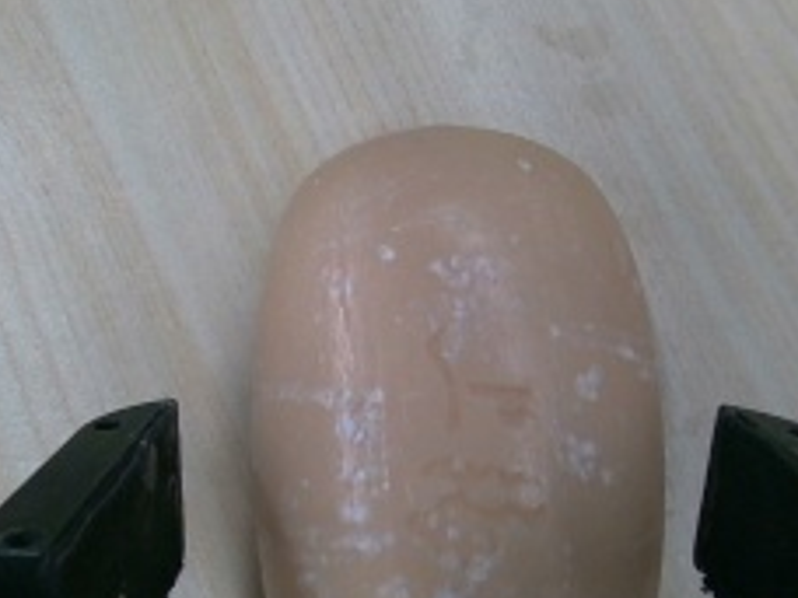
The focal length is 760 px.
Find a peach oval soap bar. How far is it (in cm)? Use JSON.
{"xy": [456, 414], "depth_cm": 9.9}
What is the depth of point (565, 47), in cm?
13.0
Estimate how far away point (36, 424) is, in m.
0.123
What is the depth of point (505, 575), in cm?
9.8
